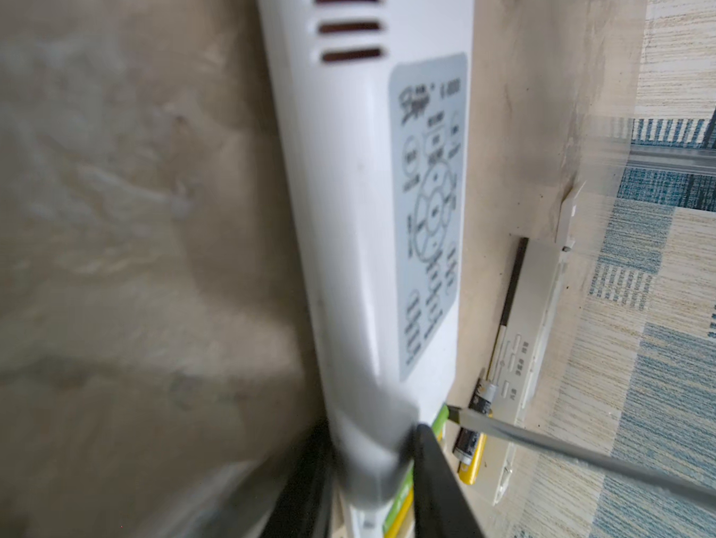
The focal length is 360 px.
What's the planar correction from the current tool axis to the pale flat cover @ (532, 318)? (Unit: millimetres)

Right: 95 mm and down: 41 mm

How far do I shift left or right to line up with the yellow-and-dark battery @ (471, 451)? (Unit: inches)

Right: 2 in

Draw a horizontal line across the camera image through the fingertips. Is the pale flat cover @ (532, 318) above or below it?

Above

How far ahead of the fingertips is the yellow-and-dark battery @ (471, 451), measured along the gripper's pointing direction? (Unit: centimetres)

Approximately 6 cm

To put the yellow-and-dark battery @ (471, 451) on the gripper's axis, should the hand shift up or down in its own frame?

Down

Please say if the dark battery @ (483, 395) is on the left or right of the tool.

Right

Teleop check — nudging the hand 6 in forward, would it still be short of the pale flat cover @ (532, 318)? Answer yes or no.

No

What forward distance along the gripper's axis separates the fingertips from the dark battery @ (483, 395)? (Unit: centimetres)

Approximately 8 cm

